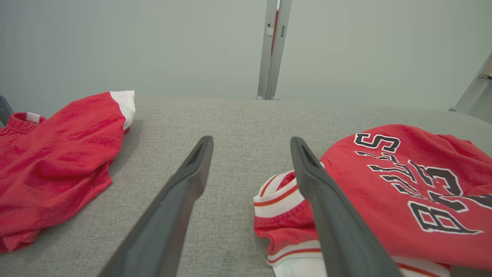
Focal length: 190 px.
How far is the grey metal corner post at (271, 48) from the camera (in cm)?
69.3
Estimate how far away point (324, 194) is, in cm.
7.1
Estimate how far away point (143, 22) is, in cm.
57.9
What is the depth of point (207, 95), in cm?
72.7
